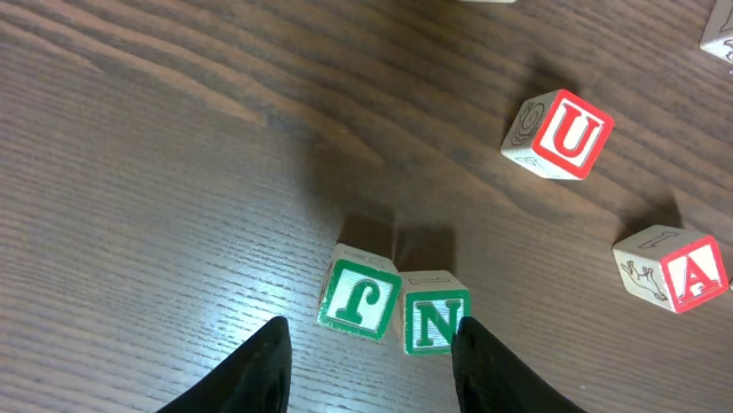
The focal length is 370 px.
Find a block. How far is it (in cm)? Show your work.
Pixel: (561, 130)
Endpoints: (518, 115), (598, 155)
Apparent size = √((598 - 518)² + (155 - 115)²) = 89 px
Physical size ≈ 3.9 cm
Depth = focal length · physical size / apparent size = 370 · 3.9 / 89 = 16.2 cm
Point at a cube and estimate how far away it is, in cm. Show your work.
Pixel: (362, 282)
Endpoints: (323, 281), (394, 304)
Apparent size = √((394 - 323)² + (304 - 281)²) = 75 px
Physical size ≈ 3.2 cm
Depth = focal length · physical size / apparent size = 370 · 3.2 / 75 = 15.8 cm
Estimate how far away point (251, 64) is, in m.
0.172
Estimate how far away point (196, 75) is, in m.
0.170
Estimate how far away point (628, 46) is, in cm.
19.1
